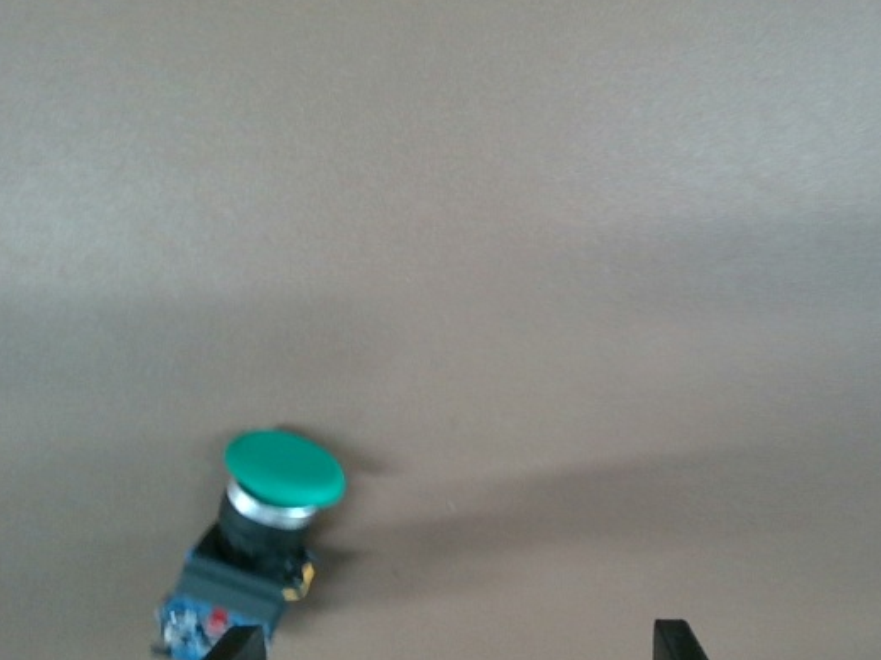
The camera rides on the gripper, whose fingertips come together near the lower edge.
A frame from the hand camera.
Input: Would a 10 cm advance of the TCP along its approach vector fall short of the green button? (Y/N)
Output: N
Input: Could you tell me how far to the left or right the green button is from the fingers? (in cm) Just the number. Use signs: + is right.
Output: -6.0
